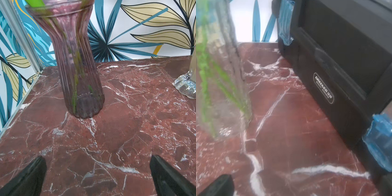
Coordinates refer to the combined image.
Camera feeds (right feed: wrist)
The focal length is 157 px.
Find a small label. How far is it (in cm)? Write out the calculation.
Location: (323, 88)
Endpoints: (313, 75), (333, 102)
Apparent size = sqrt((333 - 313)**2 + (102 - 75)**2) = 34 px
True size ~ 6.0 cm
Depth = focal length * true size / apparent size = 157 * 6.0 / 34 = 27.7 cm
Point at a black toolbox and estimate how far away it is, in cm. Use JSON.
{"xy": [364, 35], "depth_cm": 17.1}
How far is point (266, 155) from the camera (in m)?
0.240
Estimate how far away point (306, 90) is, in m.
0.338
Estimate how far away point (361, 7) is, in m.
0.191
